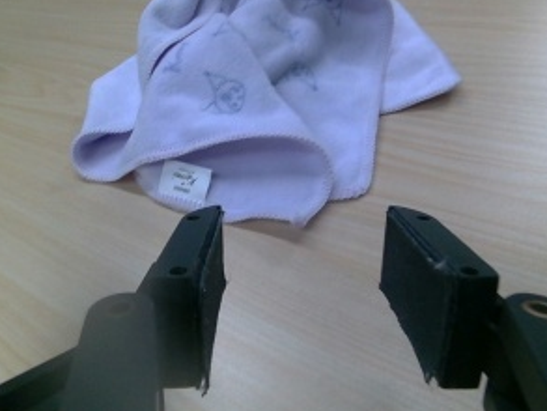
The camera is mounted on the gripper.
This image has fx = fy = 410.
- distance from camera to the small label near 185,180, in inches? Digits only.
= 8.7
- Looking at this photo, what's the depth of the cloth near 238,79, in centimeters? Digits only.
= 22.6
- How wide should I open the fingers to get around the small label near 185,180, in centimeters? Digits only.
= 1.8
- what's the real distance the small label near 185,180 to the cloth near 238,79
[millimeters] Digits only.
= 63
